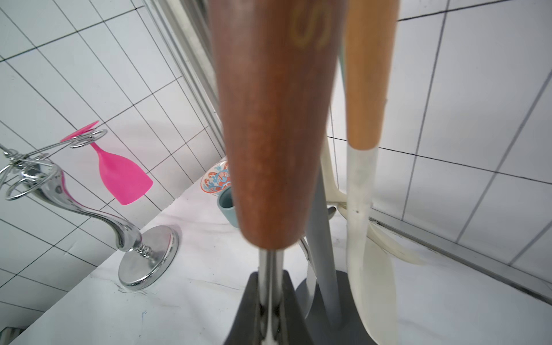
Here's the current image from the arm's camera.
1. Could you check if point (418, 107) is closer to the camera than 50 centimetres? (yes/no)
yes
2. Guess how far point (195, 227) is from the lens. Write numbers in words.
fifty-one centimetres
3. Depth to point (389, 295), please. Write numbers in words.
twenty-eight centimetres
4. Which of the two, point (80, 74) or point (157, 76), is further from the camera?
point (157, 76)
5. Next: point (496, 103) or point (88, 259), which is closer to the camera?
point (496, 103)
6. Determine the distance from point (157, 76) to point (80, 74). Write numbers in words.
seventeen centimetres
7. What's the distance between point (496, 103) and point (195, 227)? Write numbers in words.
fifty-six centimetres
